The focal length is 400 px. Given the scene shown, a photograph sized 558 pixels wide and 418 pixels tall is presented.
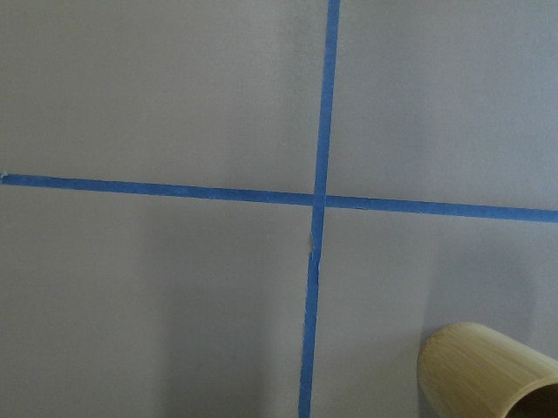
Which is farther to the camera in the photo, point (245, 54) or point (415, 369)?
point (245, 54)

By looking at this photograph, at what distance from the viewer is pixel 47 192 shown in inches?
14.22

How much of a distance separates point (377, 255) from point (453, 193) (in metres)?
0.083

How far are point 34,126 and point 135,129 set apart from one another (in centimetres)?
9.4

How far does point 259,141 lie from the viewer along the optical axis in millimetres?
354

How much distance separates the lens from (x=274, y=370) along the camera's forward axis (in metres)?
0.343

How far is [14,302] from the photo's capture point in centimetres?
35.8

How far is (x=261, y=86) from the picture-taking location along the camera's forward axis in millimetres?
356

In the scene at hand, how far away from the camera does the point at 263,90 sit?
35.6 centimetres

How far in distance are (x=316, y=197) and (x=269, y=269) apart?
74mm

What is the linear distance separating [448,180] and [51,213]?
349 mm

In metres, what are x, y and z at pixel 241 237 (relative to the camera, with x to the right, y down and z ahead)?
(-0.034, 0.026, 0.350)

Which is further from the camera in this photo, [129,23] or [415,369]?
[129,23]

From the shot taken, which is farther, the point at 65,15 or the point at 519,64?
the point at 65,15

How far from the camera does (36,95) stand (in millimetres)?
366

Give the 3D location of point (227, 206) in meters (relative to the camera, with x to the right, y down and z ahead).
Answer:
(-0.046, -0.001, 0.352)

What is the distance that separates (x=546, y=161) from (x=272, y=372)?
0.961 ft

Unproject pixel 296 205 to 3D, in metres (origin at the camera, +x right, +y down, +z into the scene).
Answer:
(0.015, -0.002, 0.349)

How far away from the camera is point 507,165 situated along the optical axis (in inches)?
13.45

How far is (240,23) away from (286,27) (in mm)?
41

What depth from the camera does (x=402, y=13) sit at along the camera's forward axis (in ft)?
1.157
